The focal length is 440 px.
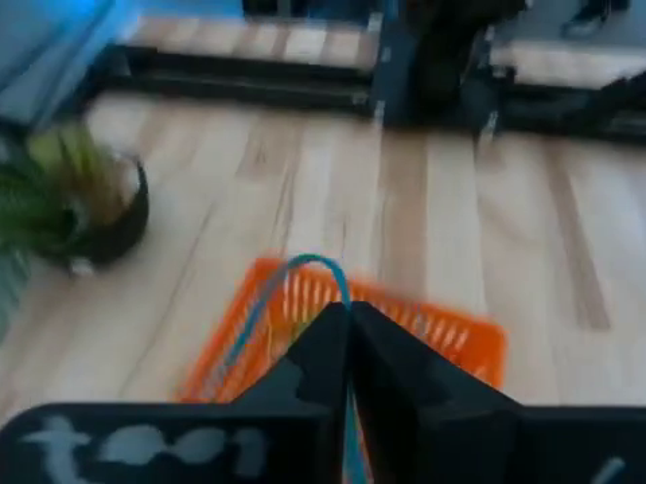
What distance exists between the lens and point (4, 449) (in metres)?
0.035

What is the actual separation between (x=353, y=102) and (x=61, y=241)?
305mm

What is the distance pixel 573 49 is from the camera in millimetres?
546

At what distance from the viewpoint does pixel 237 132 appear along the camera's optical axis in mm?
443

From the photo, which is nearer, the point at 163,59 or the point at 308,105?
the point at 308,105

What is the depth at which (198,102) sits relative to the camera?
477 millimetres

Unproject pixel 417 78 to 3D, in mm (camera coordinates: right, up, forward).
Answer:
(94, 164, 438)

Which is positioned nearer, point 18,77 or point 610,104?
point 610,104

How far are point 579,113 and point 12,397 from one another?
52.6cm

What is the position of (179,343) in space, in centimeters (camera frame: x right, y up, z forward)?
(-9.9, -7.0, 29.8)

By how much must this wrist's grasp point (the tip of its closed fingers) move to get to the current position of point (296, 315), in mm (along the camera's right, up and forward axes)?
(-26, -30, 190)

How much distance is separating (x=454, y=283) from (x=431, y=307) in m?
0.085

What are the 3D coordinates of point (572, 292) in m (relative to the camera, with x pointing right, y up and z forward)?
(0.187, -0.038, 0.329)

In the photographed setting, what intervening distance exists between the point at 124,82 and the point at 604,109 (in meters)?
0.494

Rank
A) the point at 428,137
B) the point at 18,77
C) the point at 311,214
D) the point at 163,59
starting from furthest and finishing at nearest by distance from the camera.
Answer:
the point at 18,77 → the point at 163,59 → the point at 428,137 → the point at 311,214

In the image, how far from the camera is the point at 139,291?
324mm

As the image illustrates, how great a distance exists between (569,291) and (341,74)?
0.319m

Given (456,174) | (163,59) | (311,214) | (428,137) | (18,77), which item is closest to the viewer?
(311,214)

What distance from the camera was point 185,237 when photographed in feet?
1.172

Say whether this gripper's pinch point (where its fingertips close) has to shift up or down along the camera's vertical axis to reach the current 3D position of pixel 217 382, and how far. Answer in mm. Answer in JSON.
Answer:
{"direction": "down", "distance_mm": 61}

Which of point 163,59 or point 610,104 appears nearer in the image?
point 610,104

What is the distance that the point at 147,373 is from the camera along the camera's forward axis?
0.284 m

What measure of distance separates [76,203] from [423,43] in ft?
1.066

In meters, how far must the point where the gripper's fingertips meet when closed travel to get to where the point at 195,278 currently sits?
0.246

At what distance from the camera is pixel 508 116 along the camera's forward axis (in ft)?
1.434

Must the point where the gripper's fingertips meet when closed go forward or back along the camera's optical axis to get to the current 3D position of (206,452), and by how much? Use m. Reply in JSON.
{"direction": "back", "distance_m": 0.074}

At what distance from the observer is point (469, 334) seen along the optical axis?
25.4cm
